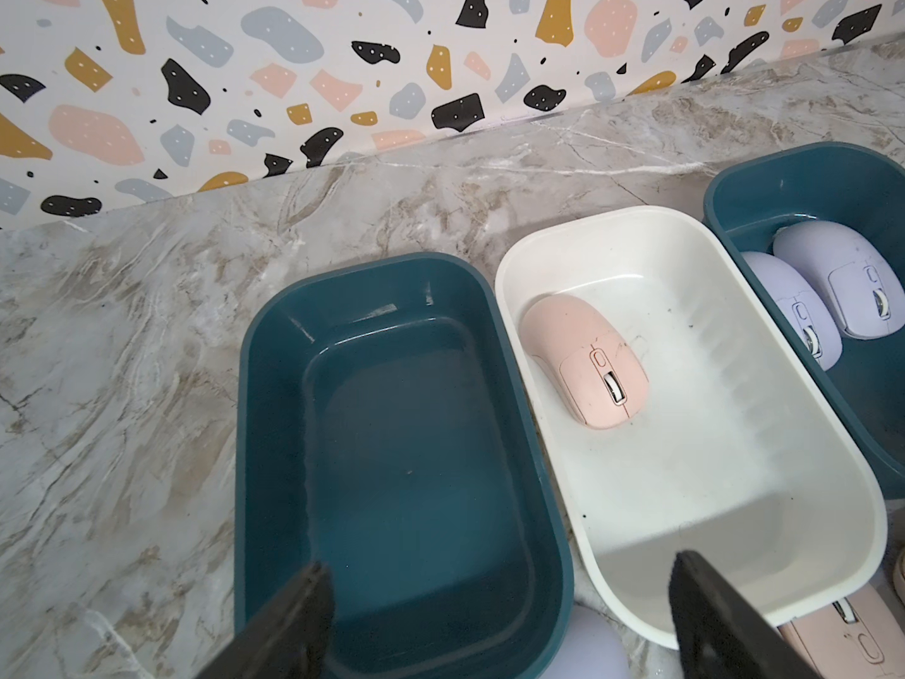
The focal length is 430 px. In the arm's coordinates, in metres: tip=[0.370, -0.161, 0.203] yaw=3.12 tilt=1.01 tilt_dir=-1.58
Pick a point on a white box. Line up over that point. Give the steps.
White box: pixel (714, 469)
Where the gripper would land: (499, 598)
Offset right in the image ≈ 0.147 m
Offset up in the image ≈ 0.071 m
Image right, in the arm's axes = (cos(yaw), sin(yaw)) = (cos(3.12), sin(3.12)) = (-1.000, 0.022)
Image up, in the arm's axes = (-sin(yaw), cos(yaw)) = (-0.022, -1.000)
Move = offset right * image right + offset up * image up = 0.147 * (-1.000, 0.022) + 0.071 * (-0.022, -1.000) = (-0.149, -0.068) m
Goal = tip + move = (0.370, -0.161) + (-0.149, -0.068) = (0.221, -0.229) m
Length of the move = sqrt((-0.149)^2 + (-0.068)^2) = 0.164 m
Lined up before the move (within 0.02 m)? 0.164 >= 0.02, so no
